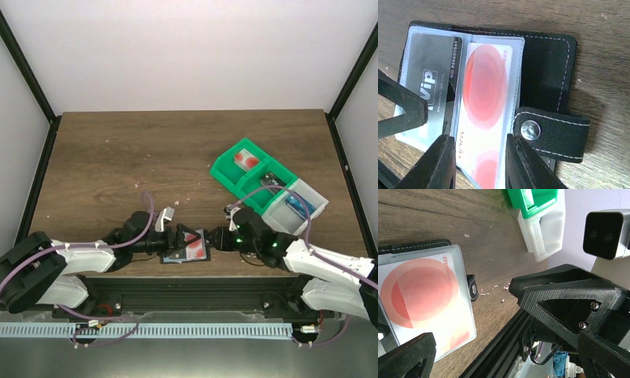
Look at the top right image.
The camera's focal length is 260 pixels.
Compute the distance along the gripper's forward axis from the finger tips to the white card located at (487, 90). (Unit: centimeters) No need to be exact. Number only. 6
